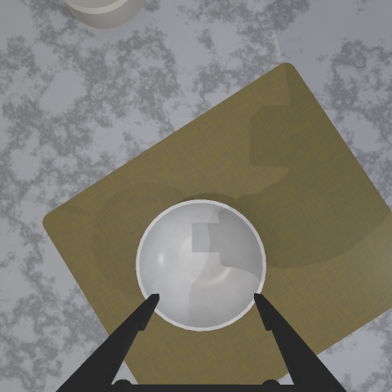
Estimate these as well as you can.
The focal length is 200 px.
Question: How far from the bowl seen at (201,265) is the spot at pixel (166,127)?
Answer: about 14.7 cm

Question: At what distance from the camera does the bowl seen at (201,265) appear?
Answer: about 20.5 cm

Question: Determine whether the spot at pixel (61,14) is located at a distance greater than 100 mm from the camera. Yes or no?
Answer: yes

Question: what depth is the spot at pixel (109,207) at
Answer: about 21.9 cm

